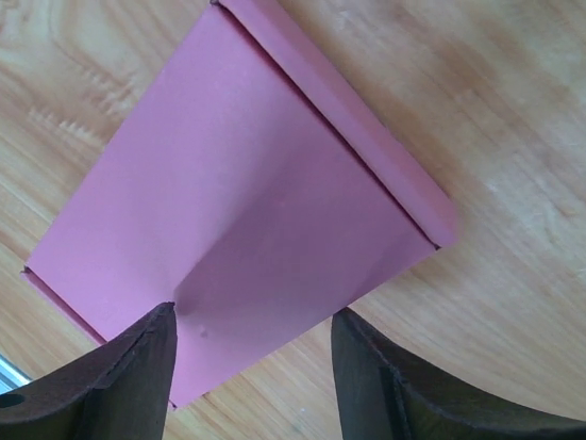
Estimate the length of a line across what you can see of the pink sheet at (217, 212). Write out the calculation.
True size ≈ 8.3 cm
Endpoints: (131, 115), (316, 323)
Size in pixels = √((316 - 131)² + (323 - 115)²) = 278 px
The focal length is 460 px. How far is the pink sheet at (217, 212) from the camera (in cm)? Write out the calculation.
Depth = focal length × true size / size in pixels = 460 × 8.3 / 278 = 13.7 cm
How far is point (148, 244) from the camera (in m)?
0.15
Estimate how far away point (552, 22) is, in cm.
10.6
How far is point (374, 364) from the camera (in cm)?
9.7
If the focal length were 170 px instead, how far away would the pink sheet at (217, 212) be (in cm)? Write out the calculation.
Depth = focal length × true size / size in pixels = 170 × 8.3 / 278 = 5.1 cm
